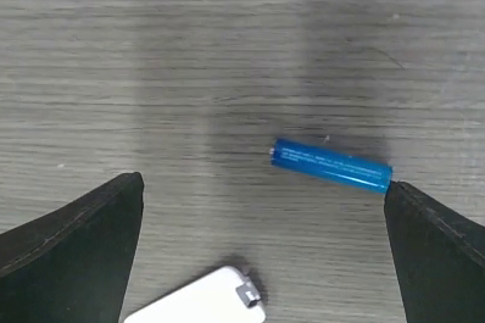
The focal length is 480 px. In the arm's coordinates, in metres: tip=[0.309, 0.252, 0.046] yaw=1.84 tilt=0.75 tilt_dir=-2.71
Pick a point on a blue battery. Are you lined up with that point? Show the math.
Blue battery: at (297, 157)
Going straight down, the gripper lands at: (275, 170)
Offset right in the picture ~ 0.009 m
Offset up in the picture ~ 0.007 m
Picture right, in the arm's axes = (cos(yaw), sin(yaw)) = (cos(1.84), sin(1.84)) = (-0.266, 0.964)
Picture up, in the arm's axes = (-sin(yaw), cos(yaw)) = (-0.964, -0.266)
Move = offset right * picture right + offset up * picture up = 0.009 * (-0.266, 0.964) + 0.007 * (-0.964, -0.266) = (-0.009, 0.007) m
Goal = tip + move = (0.309, 0.252) + (-0.009, 0.007) = (0.300, 0.259) m
Distance to move = sqrt((-0.009)**2 + 0.007**2) = 0.011 m
Lined up (within 0.02 m)? 0.011 < 0.02, so yes
